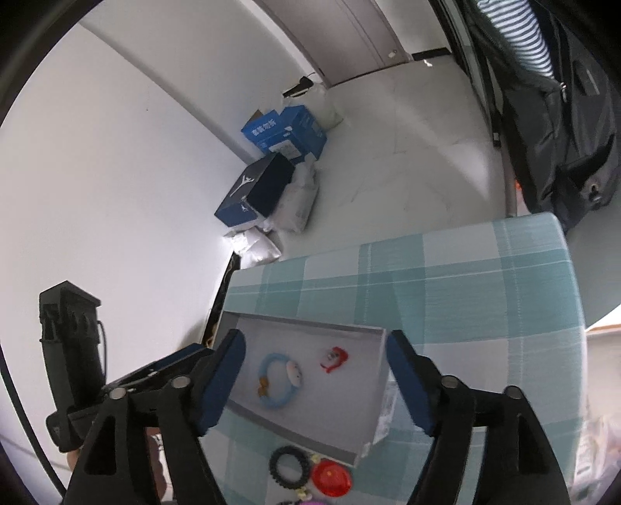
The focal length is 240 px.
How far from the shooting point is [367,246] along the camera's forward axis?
0.25m

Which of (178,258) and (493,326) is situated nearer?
(493,326)

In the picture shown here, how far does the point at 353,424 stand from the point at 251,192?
2.871ft

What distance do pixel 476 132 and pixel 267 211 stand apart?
96.4 centimetres

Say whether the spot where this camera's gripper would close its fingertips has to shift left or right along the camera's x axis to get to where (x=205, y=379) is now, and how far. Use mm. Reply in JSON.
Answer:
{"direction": "left", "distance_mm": 40}

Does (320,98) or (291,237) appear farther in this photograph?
(320,98)

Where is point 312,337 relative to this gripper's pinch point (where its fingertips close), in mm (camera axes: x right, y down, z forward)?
(-5, 34, 110)

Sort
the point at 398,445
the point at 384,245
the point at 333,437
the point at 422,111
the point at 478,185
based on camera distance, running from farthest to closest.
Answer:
the point at 422,111
the point at 478,185
the point at 384,245
the point at 333,437
the point at 398,445

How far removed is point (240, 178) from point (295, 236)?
42.7 cm

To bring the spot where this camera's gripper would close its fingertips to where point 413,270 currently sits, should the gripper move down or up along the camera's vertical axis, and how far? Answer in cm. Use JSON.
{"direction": "up", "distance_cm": 3.5}

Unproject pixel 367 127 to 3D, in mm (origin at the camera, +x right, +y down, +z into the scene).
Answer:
(280, -771, 1125)

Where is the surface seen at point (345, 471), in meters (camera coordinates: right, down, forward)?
(0.025, 0.176, 0.152)

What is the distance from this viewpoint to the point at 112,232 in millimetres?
645

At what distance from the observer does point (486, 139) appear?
677 millimetres

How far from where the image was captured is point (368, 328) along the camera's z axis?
5.89 inches

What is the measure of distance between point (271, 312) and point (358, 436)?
17.7 centimetres

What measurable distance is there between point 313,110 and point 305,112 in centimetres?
9.2

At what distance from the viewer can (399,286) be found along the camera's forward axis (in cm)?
21.4

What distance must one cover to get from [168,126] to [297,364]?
1.13m

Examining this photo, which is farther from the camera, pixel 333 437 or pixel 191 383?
pixel 333 437

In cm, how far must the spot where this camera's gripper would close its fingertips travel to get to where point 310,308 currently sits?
13.1

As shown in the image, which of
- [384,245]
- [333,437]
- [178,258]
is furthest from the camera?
[178,258]

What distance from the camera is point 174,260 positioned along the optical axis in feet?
2.85

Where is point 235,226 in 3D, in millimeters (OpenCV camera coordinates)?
(-368, -193, 1035)

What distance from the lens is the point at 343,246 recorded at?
2.770 ft

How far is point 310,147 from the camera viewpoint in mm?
1170

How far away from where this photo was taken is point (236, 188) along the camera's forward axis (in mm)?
1021
